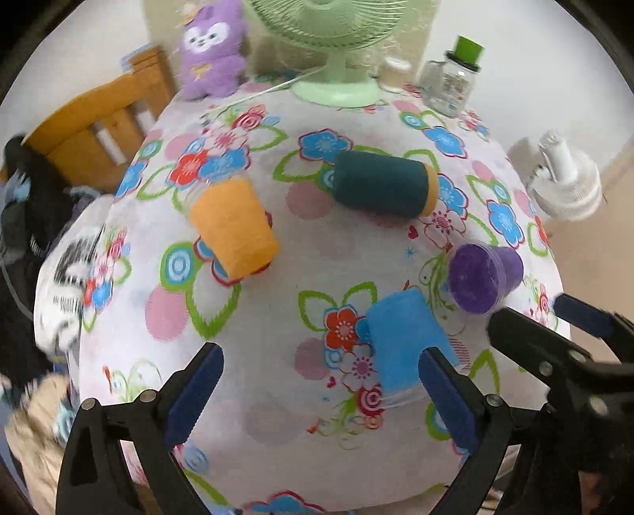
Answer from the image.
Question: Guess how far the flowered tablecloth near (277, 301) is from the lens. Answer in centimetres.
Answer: 22.5 cm

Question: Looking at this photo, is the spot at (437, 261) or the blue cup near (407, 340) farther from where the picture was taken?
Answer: The spot at (437, 261)

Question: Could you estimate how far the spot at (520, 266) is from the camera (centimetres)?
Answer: 19.5 cm

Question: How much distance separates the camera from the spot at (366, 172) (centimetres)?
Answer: 22.4 cm

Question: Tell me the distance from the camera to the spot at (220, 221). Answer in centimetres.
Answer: 18.7 cm

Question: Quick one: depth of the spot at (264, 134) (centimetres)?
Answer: 30.8 cm

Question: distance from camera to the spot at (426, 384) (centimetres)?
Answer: 10.1 cm

